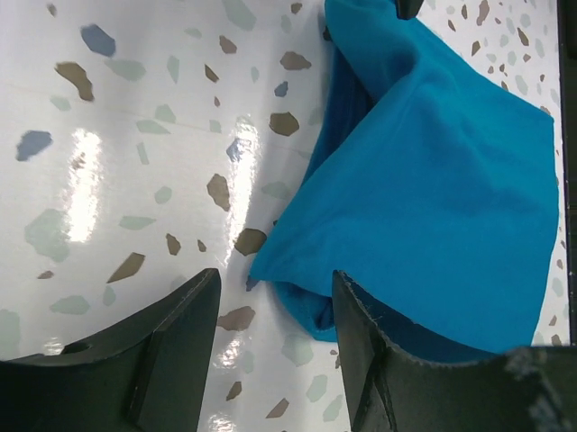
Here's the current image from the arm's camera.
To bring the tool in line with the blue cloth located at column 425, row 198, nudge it right.
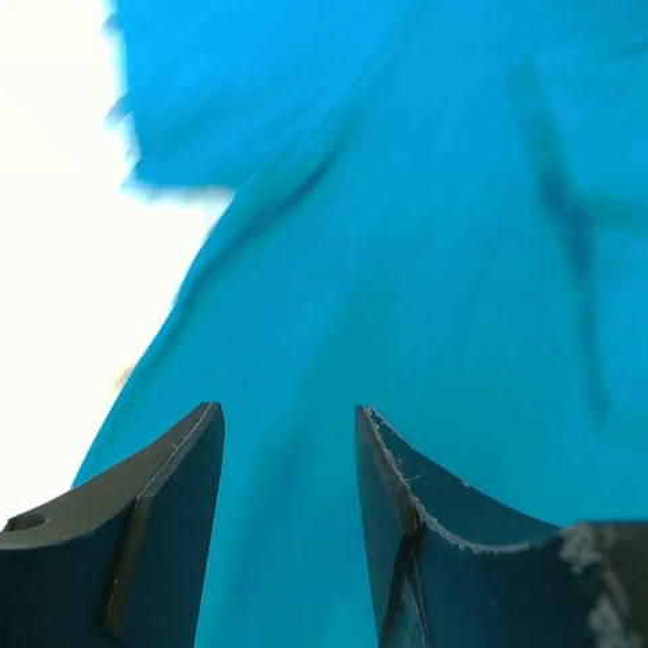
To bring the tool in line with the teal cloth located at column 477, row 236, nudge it right.
